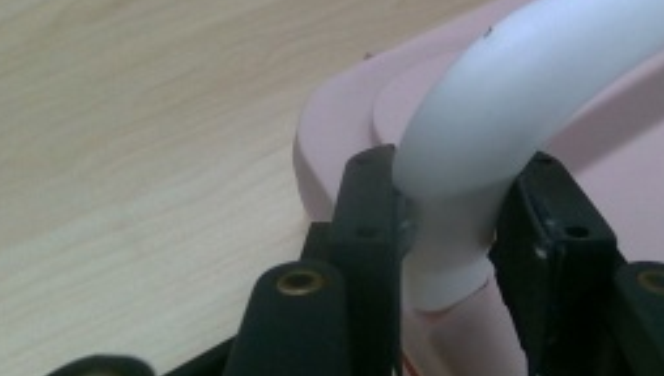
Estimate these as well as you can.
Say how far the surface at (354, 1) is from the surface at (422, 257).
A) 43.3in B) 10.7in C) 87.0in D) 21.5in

B

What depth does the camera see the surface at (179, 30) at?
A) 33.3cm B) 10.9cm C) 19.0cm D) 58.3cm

A

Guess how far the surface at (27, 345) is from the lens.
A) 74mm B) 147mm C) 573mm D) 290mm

D

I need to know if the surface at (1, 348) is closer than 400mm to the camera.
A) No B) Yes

B

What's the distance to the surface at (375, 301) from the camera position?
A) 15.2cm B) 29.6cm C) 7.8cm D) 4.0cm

C

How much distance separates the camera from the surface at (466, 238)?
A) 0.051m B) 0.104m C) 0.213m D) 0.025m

B

